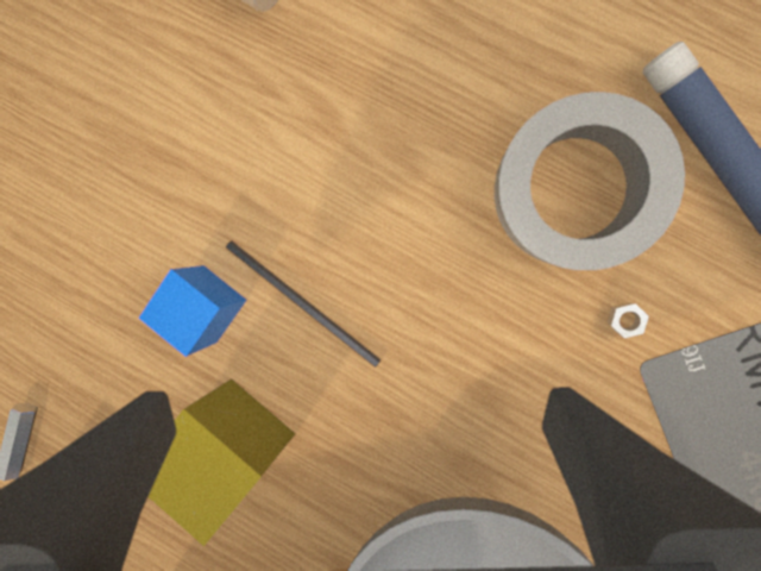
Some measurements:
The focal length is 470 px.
### Which horizontal and vertical shift centers the end effector on the driver bit @ x=17, y=440?
Left 0.137 m and down 0.047 m.

### How much does the wrist need to advance for the fingertips to be even with the driver bit @ x=17, y=440?
0.038 m.

### The nut @ x=635, y=326 closer than 0.2 m to the fingertips? True or false?
True.

